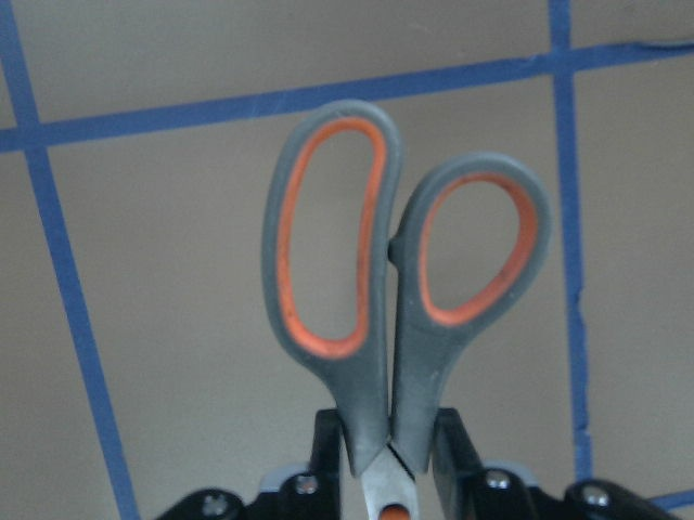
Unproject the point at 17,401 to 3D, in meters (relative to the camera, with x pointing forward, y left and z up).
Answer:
(0.243, 0.160, -0.068)

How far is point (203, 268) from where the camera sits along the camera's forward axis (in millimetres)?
236

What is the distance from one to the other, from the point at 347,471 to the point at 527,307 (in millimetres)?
124

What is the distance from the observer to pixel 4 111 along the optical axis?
8.58 inches

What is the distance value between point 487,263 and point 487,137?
0.197 ft

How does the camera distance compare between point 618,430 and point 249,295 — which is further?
point 618,430

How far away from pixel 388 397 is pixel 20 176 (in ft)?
0.63

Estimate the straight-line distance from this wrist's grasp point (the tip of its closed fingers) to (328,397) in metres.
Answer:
0.09

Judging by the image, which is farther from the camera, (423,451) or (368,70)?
(368,70)

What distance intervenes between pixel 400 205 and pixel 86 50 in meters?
0.15

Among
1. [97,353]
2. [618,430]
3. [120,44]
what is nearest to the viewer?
[120,44]

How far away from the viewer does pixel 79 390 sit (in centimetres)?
24.3

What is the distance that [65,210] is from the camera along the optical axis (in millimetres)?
227

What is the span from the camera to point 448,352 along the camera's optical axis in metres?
0.14

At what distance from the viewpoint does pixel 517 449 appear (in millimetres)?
265

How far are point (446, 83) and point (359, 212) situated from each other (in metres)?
0.07

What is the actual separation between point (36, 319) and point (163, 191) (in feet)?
0.28

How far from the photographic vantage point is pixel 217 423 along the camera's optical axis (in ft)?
0.82

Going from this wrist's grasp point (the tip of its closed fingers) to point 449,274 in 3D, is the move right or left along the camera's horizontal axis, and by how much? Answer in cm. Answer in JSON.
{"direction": "right", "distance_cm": 3.7}

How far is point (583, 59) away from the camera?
23.0 cm

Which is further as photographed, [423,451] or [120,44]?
[120,44]

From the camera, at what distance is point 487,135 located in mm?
234

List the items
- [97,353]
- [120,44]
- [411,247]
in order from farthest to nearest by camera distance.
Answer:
1. [97,353]
2. [120,44]
3. [411,247]

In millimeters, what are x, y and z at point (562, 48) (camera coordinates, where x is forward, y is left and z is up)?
(229, -97, 97)

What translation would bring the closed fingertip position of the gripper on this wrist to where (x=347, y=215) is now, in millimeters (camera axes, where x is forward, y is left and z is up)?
(75, 13, 80)

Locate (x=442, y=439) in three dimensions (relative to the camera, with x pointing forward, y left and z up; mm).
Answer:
(140, -26, -49)

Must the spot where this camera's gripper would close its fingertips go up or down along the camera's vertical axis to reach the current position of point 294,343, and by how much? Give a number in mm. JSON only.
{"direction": "up", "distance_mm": 35}
